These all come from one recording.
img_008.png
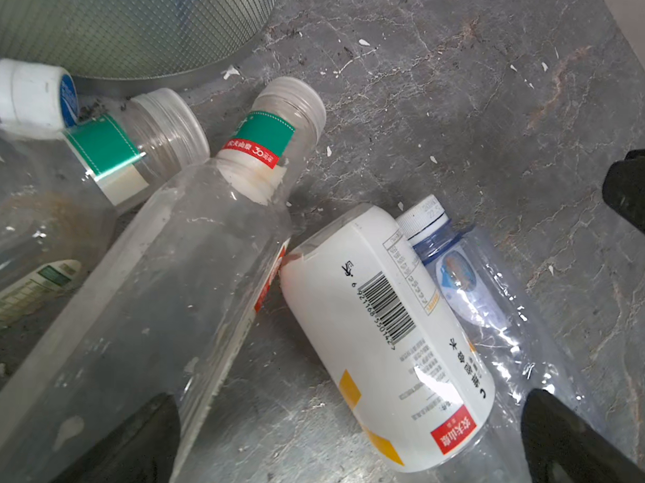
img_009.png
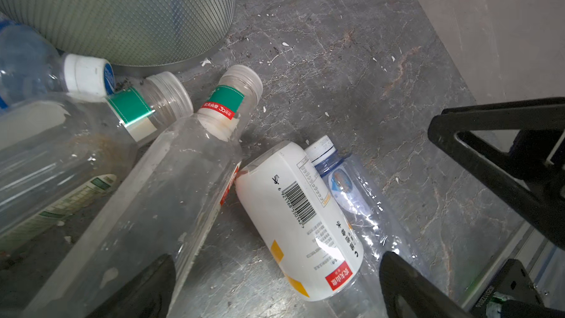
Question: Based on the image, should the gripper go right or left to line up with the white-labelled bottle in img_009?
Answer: left

